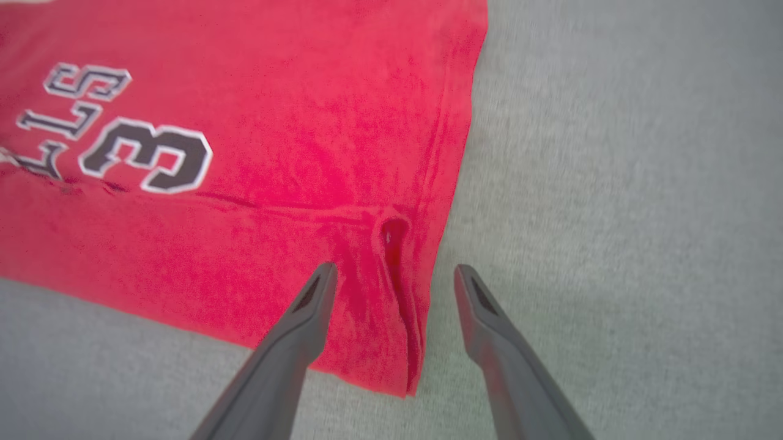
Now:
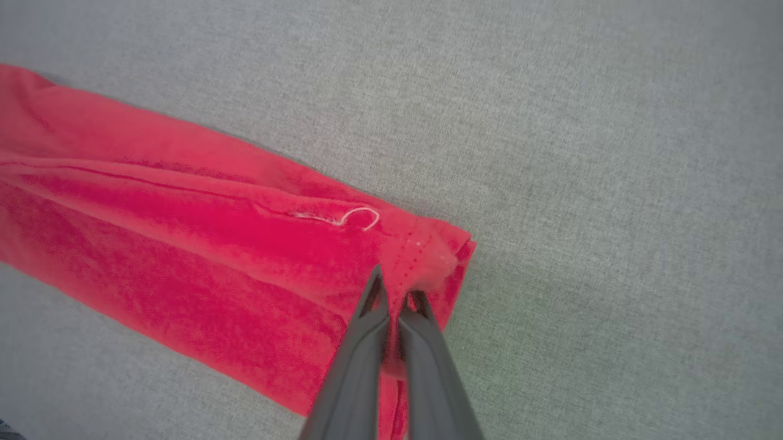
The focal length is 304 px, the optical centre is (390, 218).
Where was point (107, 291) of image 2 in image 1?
[101, 280]
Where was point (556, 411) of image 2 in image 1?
[569, 327]
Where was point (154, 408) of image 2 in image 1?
[161, 396]
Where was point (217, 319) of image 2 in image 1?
[217, 289]
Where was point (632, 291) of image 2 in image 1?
[622, 202]
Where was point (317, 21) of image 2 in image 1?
out of view
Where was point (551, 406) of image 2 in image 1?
[564, 323]
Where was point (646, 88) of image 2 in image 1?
[601, 22]
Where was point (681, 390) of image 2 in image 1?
[688, 289]
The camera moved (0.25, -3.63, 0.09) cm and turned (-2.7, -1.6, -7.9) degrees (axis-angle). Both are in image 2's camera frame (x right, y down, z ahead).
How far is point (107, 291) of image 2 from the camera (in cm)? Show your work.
In image 1: (101, 280)
Lens distortion: too large to triangulate
Estimated depth ≈ 16.6 cm
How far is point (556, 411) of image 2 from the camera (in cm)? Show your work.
In image 1: (569, 327)
Lens distortion: small
Without the rotation = (569, 327) rotated by (2.7, 1.6, 7.9) degrees = (562, 337)
Parallax in y = 337 − 411 = -74 px
Pixels from centre = 337 − 218 = 119 px
Depth = (focal length × move down − pixels from centre × move ahead) ÷ parallax = (304 × (-3.63) − 119 × 0.09) ÷ (-74) = (-1103.52 − 10.71) ÷ (-74) = -1114.23 ÷ (-74) = 15.1 cm
